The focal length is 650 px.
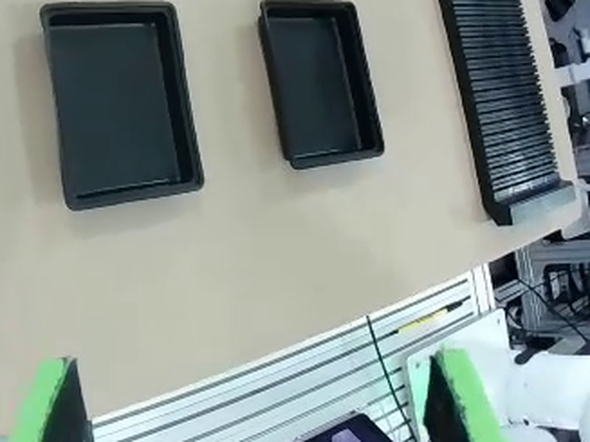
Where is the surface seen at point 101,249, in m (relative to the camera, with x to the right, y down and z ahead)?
(-0.181, 0.029, 0.592)

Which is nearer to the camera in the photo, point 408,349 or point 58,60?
point 58,60

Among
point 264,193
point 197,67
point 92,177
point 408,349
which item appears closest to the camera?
point 92,177

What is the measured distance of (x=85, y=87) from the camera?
1.926 ft

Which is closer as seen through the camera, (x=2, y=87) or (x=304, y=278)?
(x=2, y=87)

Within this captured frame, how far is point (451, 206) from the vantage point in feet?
2.846

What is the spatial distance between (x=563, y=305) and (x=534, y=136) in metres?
1.411

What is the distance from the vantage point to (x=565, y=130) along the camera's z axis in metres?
1.057

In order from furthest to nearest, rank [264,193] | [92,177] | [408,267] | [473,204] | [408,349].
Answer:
[408,349]
[473,204]
[408,267]
[264,193]
[92,177]

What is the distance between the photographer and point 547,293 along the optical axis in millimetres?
2182

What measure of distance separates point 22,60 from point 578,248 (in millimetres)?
1898

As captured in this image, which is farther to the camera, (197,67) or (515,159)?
(515,159)

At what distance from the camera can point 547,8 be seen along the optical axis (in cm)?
269.5

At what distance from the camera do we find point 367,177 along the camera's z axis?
2.564ft

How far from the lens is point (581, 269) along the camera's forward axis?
84.87 inches

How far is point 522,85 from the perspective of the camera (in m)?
0.943

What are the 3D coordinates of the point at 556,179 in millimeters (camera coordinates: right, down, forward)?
(417, -60, 978)

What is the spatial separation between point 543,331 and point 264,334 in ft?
5.694

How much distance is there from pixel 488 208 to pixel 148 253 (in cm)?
50.6

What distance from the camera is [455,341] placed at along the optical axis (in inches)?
41.10

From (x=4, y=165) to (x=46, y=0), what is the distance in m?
0.164

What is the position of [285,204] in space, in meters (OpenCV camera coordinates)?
(-0.010, -0.018, 0.714)

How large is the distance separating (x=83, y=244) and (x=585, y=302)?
2028 millimetres
